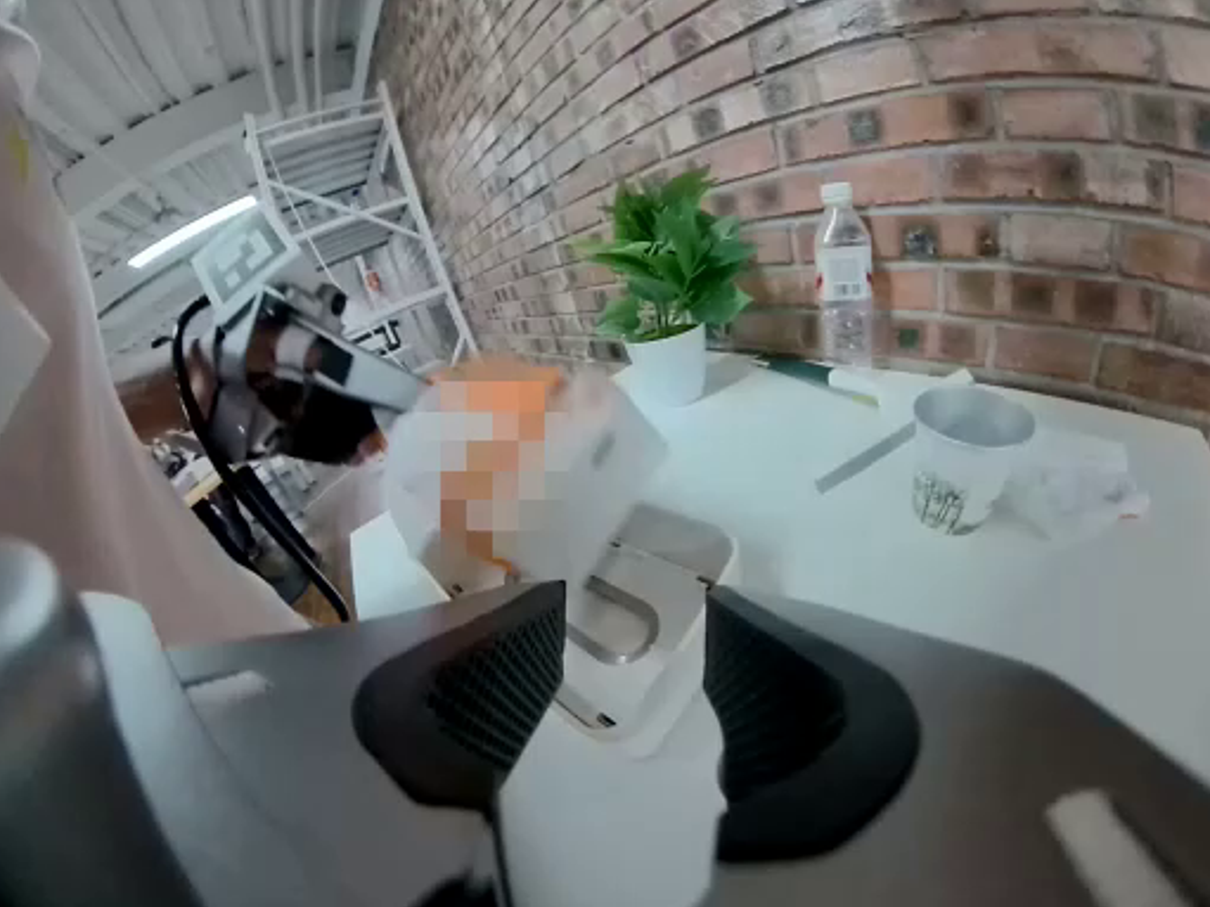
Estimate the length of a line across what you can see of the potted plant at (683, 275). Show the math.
Physical size ≈ 19.0 cm
Endpoints: (598, 331), (739, 239)
Size in the image = sqrt((739 - 598)^2 + (331 - 239)^2) = 168 px
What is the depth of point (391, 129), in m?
1.14
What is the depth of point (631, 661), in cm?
19.7
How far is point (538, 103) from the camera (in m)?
0.57
